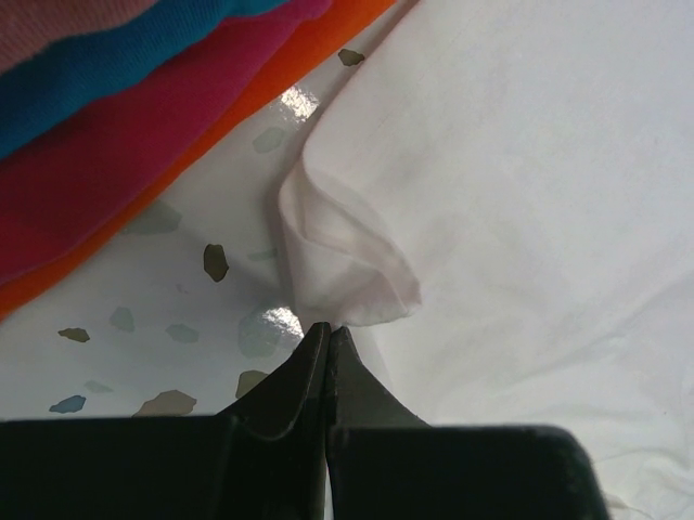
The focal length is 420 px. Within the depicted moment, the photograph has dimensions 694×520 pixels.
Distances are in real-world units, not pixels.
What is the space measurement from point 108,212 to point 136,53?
1.90 inches

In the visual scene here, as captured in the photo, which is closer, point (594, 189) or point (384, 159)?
point (384, 159)

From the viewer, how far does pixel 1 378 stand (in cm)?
13.7

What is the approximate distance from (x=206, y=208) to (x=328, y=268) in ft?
0.15

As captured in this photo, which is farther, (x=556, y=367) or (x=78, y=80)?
(x=556, y=367)

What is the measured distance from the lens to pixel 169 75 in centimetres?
8.3

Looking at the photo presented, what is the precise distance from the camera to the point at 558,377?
230mm

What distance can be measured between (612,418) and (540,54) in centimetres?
22.2

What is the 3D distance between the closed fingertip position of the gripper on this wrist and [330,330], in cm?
1.1

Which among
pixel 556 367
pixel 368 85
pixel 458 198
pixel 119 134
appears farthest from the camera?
pixel 556 367

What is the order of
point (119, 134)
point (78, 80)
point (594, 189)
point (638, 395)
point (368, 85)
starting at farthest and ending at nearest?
point (638, 395)
point (594, 189)
point (368, 85)
point (119, 134)
point (78, 80)

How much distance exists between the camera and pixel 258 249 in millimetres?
151

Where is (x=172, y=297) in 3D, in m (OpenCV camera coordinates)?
(-0.063, 0.012, 0.146)

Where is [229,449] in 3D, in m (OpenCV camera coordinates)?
(-0.011, 0.016, 0.037)

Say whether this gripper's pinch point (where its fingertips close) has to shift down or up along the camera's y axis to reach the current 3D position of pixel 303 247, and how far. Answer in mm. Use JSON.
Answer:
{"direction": "up", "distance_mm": 30}

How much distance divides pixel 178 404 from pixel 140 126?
0.11 meters

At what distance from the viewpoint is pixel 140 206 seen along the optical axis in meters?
0.12

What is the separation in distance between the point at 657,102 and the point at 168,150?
0.21 metres

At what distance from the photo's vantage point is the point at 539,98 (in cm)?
16.8

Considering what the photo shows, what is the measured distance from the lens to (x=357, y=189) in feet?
0.51

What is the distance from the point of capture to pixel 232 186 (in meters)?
0.14

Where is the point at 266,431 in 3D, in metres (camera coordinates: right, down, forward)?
(-0.014, 0.026, 0.065)

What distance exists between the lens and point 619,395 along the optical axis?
25.6cm

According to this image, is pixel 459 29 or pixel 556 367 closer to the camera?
pixel 459 29

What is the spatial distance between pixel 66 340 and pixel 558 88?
8.10 inches

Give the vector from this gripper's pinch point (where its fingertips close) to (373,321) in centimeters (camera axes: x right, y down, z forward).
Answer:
(1.5, -0.3, 1.1)

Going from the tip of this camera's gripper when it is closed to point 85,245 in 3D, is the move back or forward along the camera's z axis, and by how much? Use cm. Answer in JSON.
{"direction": "back", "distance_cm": 3.0}
